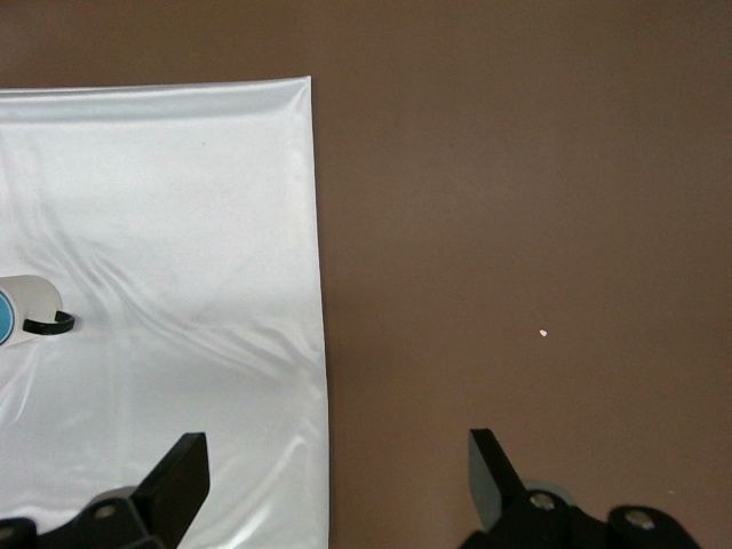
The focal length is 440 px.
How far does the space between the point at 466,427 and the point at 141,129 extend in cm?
60.4

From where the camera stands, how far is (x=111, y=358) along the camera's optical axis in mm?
623

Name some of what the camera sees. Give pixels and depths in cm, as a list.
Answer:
- mug [22,309]: 53.8 cm

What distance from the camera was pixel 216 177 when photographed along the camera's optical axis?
1.955ft

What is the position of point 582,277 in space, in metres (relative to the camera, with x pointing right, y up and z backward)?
(0.289, -0.001, -0.596)

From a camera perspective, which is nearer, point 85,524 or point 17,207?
point 85,524

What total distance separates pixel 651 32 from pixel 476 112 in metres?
0.24

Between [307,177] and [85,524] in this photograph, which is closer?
[85,524]

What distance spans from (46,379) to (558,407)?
728 millimetres

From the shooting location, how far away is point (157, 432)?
631 millimetres

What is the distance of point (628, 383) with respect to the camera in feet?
1.99

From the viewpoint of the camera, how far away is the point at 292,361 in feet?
2.02

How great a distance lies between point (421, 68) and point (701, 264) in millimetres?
458

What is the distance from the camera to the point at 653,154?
0.58 metres

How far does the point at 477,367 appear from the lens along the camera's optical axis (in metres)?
0.61

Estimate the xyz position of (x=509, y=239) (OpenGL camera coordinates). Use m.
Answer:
(0.189, 0.049, -0.594)

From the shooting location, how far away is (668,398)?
608mm
